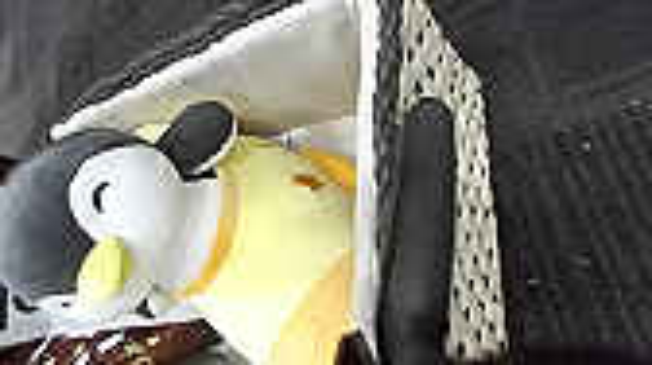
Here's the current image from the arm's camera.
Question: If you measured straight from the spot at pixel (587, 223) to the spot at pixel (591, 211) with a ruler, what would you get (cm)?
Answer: I get 0.8 centimetres.

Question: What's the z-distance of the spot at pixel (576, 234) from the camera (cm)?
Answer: 23.6 centimetres, roughly.

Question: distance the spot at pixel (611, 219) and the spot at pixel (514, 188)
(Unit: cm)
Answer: Straight line: 6.1 centimetres.

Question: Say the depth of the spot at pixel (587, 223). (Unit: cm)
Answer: Approximately 23.3 centimetres.

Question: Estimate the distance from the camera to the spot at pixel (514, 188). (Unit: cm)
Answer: That's 26.2 centimetres.

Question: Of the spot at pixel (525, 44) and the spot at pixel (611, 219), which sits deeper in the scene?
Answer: The spot at pixel (525, 44).

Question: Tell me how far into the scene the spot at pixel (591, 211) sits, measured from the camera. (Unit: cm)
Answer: It's about 23.3 centimetres away.

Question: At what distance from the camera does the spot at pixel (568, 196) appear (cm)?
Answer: Roughly 24.1 centimetres.

